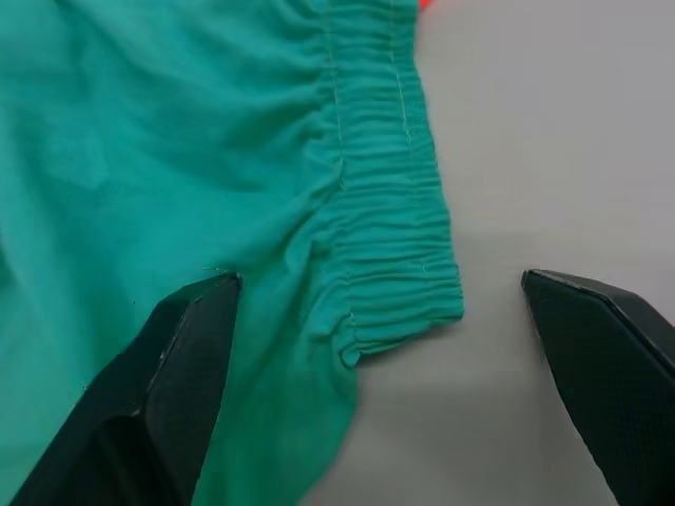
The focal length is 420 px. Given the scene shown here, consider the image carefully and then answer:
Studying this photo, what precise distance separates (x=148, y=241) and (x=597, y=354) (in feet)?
0.331

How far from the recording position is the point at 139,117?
4.39 inches

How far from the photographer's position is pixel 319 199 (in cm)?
10.2

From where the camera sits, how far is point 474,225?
0.110 meters

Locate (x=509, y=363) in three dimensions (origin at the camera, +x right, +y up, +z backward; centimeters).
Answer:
(4.2, -2.7, -10.0)

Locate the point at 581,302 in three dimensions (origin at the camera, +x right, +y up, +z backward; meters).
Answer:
(0.046, -0.009, -0.077)

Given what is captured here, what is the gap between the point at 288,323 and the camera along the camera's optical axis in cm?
9.9

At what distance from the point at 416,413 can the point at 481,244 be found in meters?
0.046

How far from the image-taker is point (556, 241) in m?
0.102

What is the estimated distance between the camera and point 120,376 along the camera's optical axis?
61 millimetres

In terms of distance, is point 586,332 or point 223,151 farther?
point 223,151

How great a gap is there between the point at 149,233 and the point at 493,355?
0.091 metres

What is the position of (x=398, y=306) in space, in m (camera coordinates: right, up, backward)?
(0.014, -0.013, -0.097)

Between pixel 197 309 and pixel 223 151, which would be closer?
pixel 197 309

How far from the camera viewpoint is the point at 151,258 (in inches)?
4.03

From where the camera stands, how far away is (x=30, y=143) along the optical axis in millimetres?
110

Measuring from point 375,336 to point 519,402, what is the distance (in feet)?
0.123

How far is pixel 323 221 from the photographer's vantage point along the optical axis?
0.333ft

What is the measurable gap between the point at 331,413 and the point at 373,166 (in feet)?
0.204
